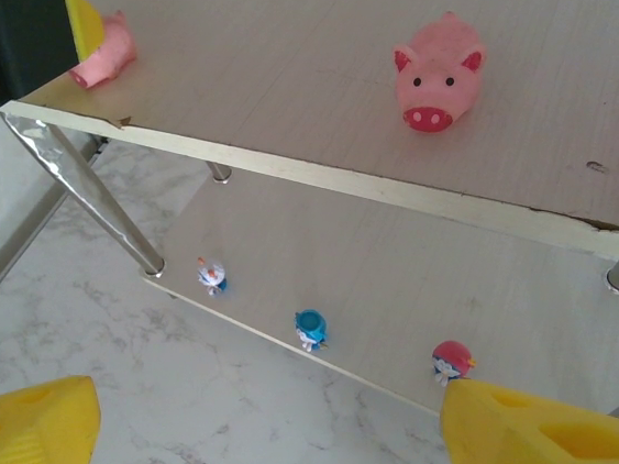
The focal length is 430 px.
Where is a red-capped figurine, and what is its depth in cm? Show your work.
Location: (451, 358)
Edge pixels: (433, 368), (469, 352)
Size in pixels = sqrt((469 - 433)^2 + (368 - 352)^2) = 39 px
Actual size ≈ 3.3 cm
Depth = focal length * actual size / size in pixels = 430 * 3.3 / 39 = 36.4 cm
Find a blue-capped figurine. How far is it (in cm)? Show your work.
Location: (309, 326)
Edge pixels: (298, 333), (326, 325)
Size in pixels = sqrt((326 - 298)^2 + (333 - 325)^2) = 29 px
Actual size ≈ 2.7 cm
Depth = focal length * actual size / size in pixels = 430 * 2.7 / 29 = 40.0 cm
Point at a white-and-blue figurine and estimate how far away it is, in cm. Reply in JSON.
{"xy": [210, 276], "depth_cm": 46.2}
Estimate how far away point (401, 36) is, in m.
0.213
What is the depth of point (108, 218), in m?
0.454
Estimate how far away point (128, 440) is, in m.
0.490
